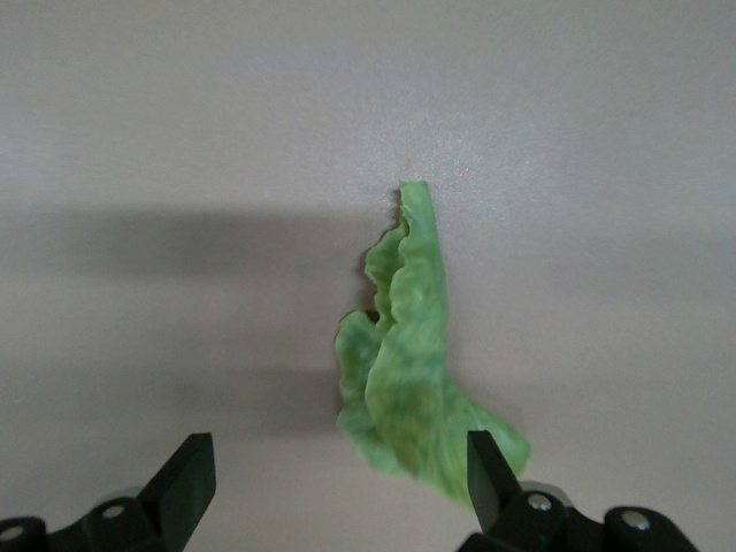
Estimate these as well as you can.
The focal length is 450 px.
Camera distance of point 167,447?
It's about 8.4in away.

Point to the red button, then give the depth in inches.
I don't see a red button.

